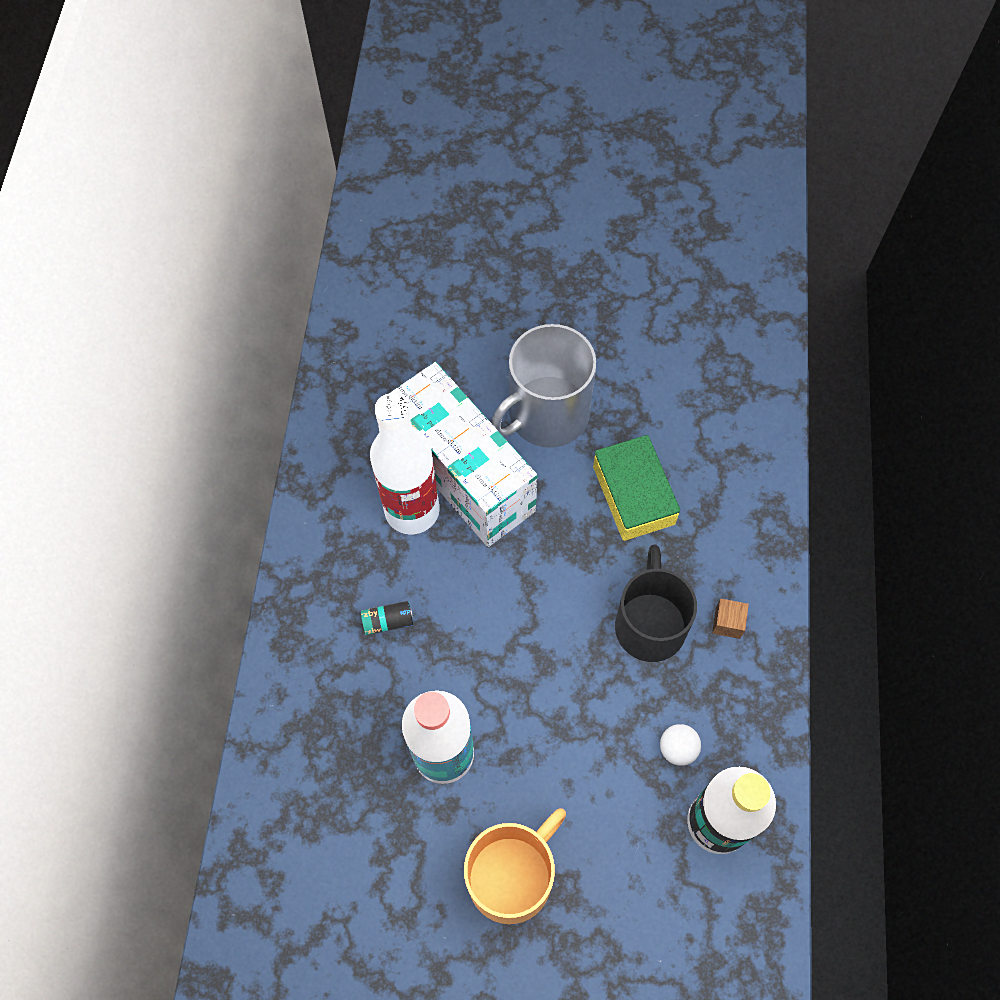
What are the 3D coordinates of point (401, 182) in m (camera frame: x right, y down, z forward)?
(-0.122, -0.394, 1.433)

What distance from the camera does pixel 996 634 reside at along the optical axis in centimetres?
143.9

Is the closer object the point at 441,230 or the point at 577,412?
the point at 577,412

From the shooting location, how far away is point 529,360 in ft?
4.163

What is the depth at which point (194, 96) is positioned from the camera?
52.98 inches

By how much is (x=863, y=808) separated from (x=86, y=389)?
1.360m

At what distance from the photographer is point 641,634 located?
44.06 inches

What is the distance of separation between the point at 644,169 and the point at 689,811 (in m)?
0.781

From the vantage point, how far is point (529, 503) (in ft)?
3.994

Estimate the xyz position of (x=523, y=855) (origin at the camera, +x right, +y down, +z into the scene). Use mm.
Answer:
(22, 340, 1106)

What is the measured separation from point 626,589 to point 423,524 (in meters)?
0.233

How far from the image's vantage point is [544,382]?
131.3 cm

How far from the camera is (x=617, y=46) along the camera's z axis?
151.8 centimetres

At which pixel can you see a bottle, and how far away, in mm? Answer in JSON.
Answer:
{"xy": [731, 810], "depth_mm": 982}

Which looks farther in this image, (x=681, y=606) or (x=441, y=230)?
(x=441, y=230)

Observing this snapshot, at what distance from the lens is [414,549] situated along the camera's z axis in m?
1.238

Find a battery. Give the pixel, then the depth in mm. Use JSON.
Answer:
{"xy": [386, 617], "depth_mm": 1181}

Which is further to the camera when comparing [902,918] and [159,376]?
[902,918]

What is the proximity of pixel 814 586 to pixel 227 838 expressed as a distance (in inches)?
47.45
